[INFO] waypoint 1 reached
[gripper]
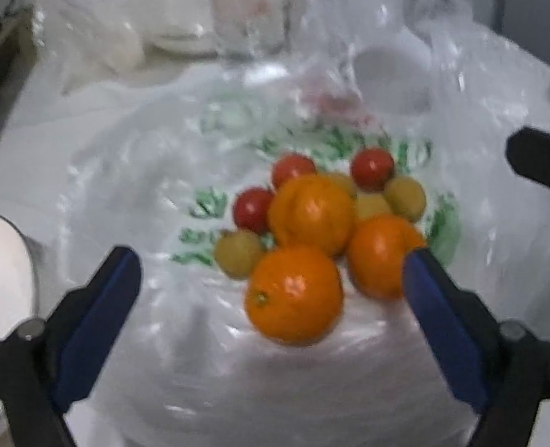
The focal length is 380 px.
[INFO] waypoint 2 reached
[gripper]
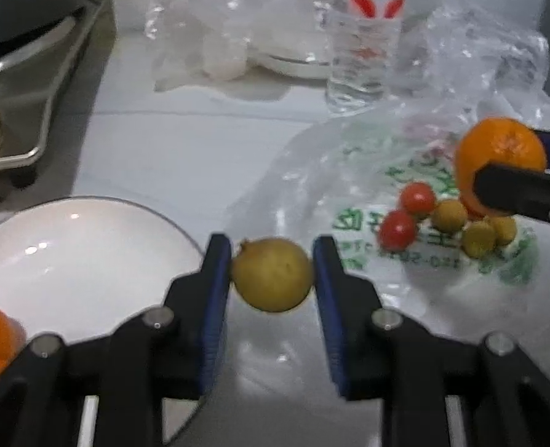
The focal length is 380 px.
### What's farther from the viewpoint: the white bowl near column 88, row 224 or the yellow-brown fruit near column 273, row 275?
The white bowl

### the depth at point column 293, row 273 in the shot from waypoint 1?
About 6.1 inches

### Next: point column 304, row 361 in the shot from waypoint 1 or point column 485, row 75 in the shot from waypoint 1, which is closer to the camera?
Point column 304, row 361 in the shot from waypoint 1

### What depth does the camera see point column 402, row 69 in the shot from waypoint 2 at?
About 13.0 inches

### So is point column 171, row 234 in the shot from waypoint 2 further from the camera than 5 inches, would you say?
Yes

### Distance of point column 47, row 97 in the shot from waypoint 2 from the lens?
About 9.1 inches

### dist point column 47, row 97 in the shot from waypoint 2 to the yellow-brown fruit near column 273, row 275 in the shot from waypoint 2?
About 9.1 inches

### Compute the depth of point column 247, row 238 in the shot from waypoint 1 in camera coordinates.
About 7.5 inches

